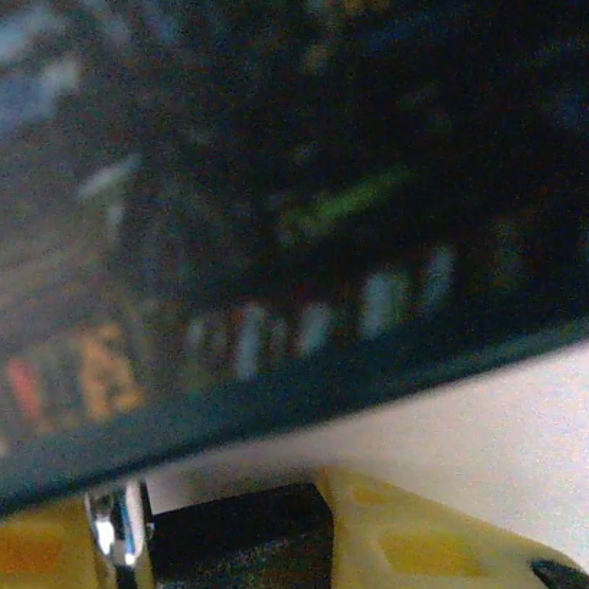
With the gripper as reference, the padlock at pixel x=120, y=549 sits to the left.
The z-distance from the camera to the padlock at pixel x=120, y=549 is 6.8 cm.
